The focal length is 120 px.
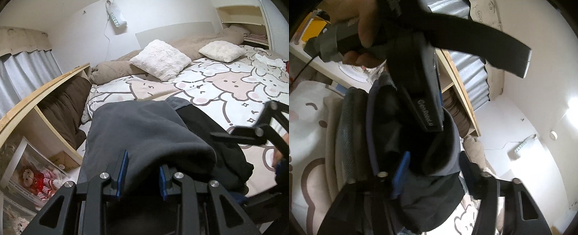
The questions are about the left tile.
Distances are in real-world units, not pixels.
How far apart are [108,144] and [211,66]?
36.06 inches

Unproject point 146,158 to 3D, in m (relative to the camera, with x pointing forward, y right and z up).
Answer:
(0.104, 0.002, -0.038)

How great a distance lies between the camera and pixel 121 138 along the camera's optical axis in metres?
0.163

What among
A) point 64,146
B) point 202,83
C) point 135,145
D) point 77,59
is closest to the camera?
point 135,145

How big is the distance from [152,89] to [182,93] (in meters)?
0.166

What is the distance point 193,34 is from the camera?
3.728 ft

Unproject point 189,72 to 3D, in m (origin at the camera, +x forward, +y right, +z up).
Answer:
(0.786, 0.331, 0.333)

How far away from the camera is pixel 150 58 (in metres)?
0.778

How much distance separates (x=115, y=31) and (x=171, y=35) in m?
0.616

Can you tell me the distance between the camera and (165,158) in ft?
0.338

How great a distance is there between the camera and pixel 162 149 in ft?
0.347

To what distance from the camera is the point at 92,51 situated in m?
1.004

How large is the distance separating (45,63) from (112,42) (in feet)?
2.260

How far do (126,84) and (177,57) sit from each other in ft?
1.553

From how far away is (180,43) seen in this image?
3.337ft

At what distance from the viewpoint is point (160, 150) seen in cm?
10.5

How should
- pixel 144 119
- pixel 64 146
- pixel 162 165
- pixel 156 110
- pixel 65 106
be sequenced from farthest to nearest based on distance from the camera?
pixel 65 106
pixel 64 146
pixel 156 110
pixel 144 119
pixel 162 165

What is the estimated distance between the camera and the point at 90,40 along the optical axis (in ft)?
3.058

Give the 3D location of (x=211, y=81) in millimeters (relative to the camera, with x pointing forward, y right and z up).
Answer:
(581, 384, 208)

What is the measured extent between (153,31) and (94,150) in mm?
1330

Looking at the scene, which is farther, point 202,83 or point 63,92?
point 202,83

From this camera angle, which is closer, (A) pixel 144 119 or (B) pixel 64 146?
(A) pixel 144 119

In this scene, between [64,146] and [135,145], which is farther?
[64,146]
